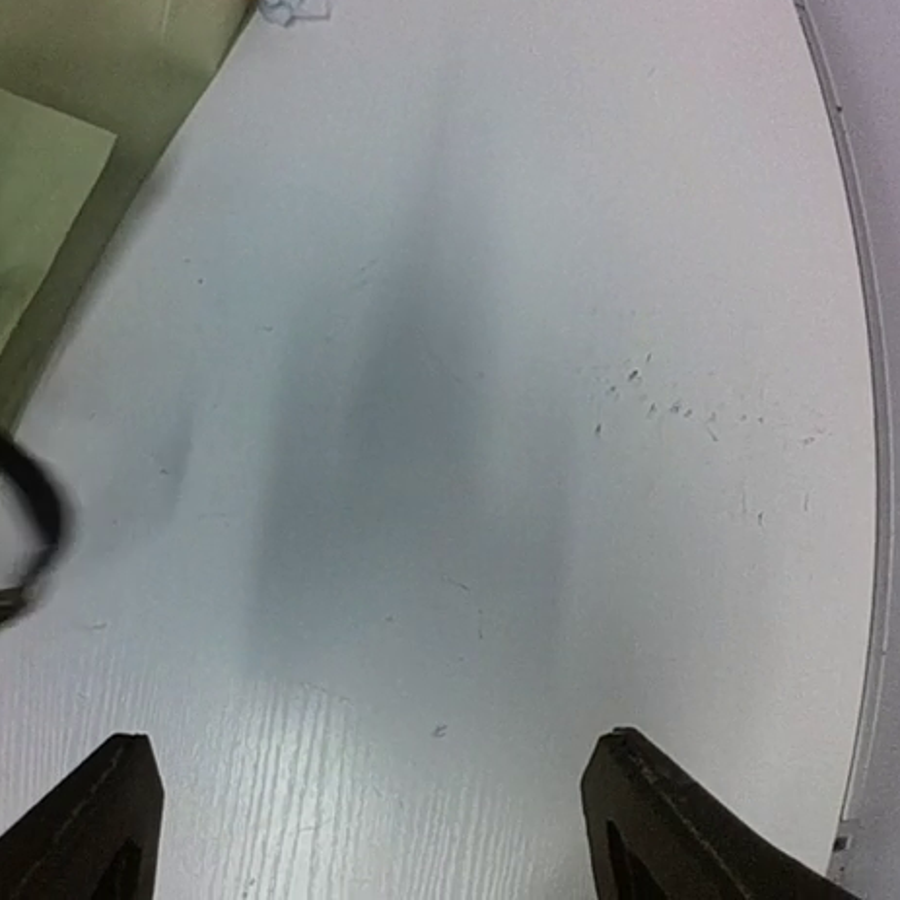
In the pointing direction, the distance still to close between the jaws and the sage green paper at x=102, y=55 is 11.1 inches.
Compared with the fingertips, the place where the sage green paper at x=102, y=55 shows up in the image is higher.
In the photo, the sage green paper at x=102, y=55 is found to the left of the gripper.
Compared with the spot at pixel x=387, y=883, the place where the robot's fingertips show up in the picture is higher.
